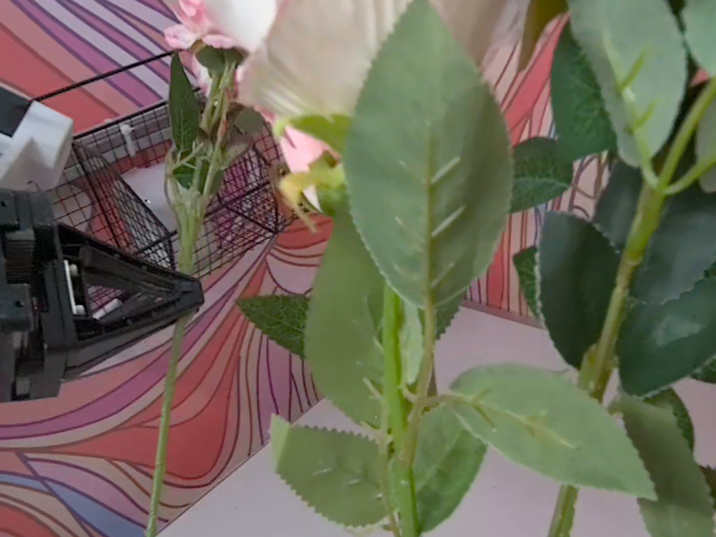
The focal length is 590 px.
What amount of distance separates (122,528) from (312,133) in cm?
70.6

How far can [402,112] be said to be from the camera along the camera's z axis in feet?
0.392

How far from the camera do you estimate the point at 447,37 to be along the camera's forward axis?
0.112 metres

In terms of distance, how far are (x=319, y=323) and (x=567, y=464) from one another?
0.256ft

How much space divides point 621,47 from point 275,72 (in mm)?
69

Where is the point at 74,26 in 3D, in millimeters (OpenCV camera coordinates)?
(-254, -200, 615)

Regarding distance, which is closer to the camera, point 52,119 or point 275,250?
point 52,119

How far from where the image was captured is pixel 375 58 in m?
0.117

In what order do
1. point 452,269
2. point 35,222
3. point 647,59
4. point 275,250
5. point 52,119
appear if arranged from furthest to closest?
point 275,250 > point 52,119 > point 35,222 > point 452,269 > point 647,59

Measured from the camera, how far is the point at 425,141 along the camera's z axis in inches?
4.76

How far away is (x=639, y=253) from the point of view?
12.8 centimetres

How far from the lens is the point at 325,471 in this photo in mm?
181

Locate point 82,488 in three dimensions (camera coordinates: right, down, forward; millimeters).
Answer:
(-303, 233, 671)

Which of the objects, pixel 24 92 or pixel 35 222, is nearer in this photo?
pixel 35 222

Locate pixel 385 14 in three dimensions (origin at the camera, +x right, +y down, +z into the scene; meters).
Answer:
(0.006, -0.044, 0.120)

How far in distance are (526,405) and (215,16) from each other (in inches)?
4.13

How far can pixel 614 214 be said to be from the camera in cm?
14.7

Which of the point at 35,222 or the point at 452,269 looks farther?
the point at 35,222

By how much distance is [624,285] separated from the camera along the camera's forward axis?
0.446 feet

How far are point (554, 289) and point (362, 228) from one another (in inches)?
1.89

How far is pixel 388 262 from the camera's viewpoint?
0.135 meters

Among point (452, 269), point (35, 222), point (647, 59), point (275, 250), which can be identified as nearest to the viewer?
point (647, 59)

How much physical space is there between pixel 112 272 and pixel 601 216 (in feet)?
0.887
